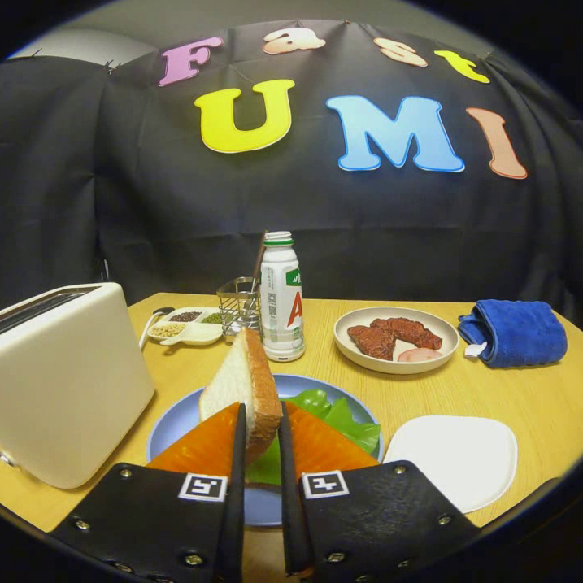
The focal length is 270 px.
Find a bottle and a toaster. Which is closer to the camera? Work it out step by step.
Bottle: at (281, 298), depth: about 36.0 cm
Toaster: at (55, 380), depth: about 14.3 cm
Compare the depths: 14.3 < 36.0
Closer: toaster
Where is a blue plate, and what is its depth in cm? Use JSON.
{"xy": [173, 428], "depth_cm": 21.3}
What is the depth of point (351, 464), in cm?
7.6
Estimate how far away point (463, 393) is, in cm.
24.2
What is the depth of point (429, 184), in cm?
53.9
